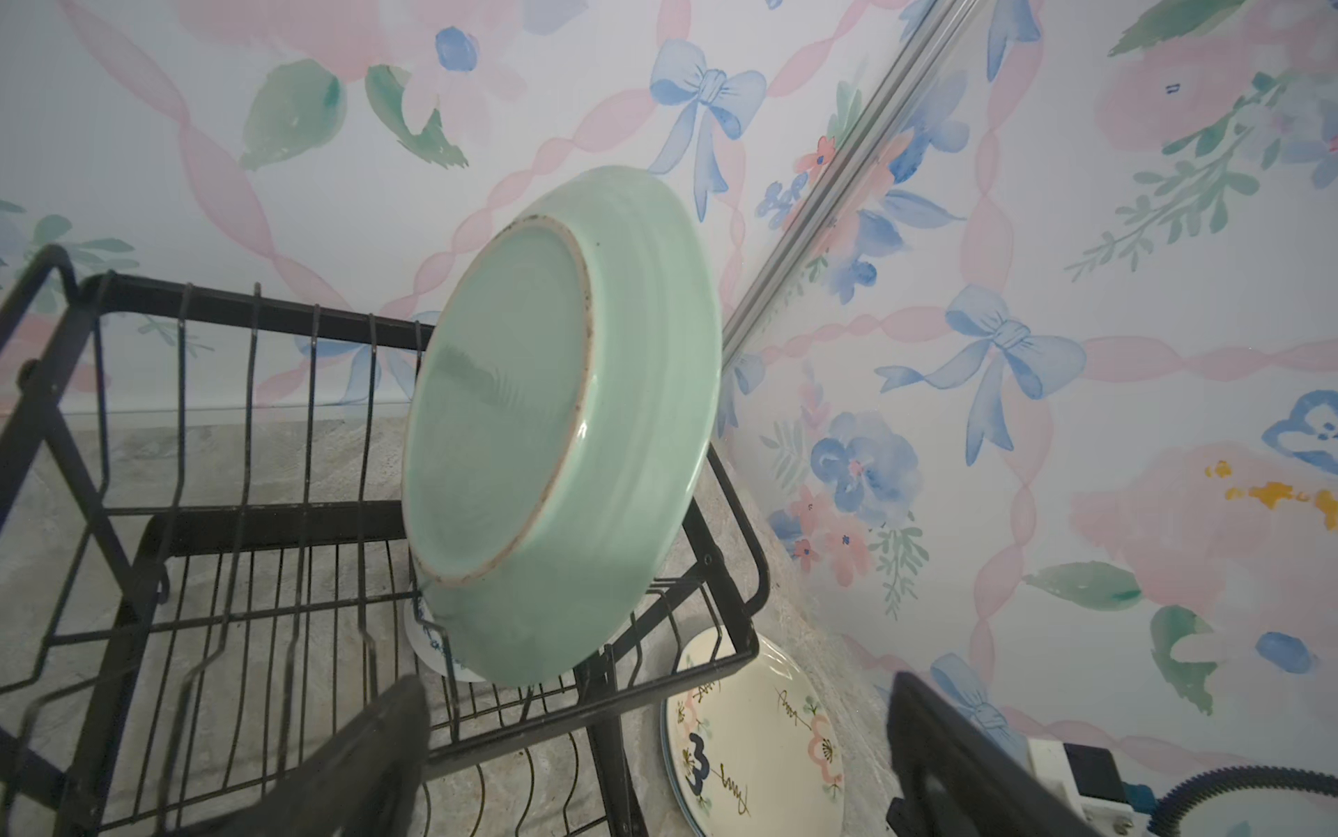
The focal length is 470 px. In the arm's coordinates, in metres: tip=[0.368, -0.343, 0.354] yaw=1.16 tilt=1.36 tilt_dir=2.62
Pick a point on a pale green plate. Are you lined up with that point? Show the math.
Pale green plate: at (566, 420)
Where the gripper would land if lowered vertically: below the image
Error right in the image ≈ -0.027 m
Error up in the image ≈ 0.073 m
Image right, in the arm's axes = (cos(yaw), sin(yaw)) = (cos(1.16), sin(1.16)) = (0.399, 0.917)
Image up, in the arm's axes = (-sin(yaw), cos(yaw)) = (-0.917, 0.399)
Move = error right · image right + error up · image up = -0.027 · (0.399, 0.917) + 0.073 · (-0.917, 0.399) = (-0.078, 0.004) m
Goal = tip + move = (0.368, -0.343) + (-0.078, 0.004) = (0.290, -0.339) m
Distance to move = √((-0.078)² + 0.004²) = 0.078 m
Lined up (within 0.02 m)? 0.078 ≥ 0.02, so no
